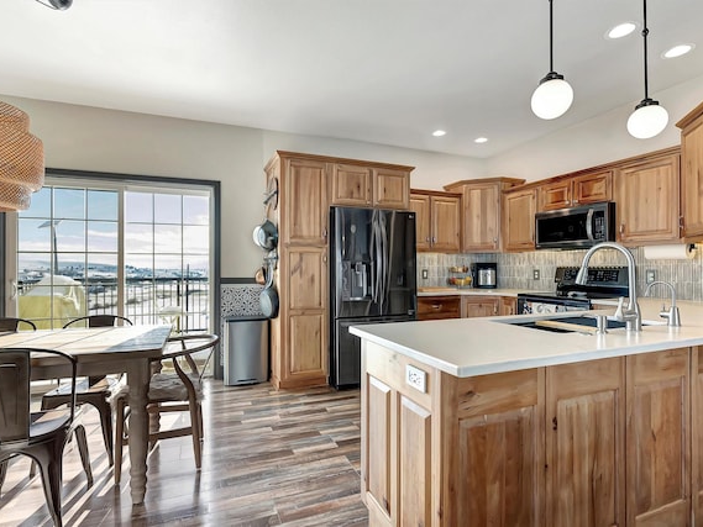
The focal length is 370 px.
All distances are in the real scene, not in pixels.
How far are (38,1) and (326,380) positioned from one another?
12.1 ft

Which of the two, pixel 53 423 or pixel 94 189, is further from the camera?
pixel 94 189

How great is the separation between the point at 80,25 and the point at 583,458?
3684 millimetres

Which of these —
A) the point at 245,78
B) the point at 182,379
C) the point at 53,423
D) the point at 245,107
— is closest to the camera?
the point at 53,423

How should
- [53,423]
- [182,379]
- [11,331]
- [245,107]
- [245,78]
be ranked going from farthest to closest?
[245,107] > [245,78] > [11,331] > [182,379] > [53,423]

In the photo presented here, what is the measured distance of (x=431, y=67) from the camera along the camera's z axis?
3.01 meters

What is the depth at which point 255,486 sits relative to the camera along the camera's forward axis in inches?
81.9

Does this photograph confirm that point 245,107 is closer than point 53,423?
No

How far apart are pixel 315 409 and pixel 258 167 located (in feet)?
9.14

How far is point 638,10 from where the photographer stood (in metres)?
2.34

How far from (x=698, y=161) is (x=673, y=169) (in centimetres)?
58

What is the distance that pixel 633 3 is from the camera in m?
2.28

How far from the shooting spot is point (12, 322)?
2.69 metres

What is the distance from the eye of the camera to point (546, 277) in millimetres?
4678

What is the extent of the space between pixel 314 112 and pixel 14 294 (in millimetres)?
3478

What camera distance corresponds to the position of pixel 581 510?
1442 millimetres

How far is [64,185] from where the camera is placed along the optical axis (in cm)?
363

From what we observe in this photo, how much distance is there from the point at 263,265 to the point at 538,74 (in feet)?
10.7

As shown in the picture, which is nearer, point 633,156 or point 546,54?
point 546,54

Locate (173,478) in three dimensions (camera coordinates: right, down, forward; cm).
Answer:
(-107, 129, 216)

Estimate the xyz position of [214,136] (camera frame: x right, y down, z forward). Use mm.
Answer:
(-1569, -1450, 4134)

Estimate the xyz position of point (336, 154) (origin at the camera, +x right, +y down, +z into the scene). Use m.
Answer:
(-0.20, -1.39, 4.69)

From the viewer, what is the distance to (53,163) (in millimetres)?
3534
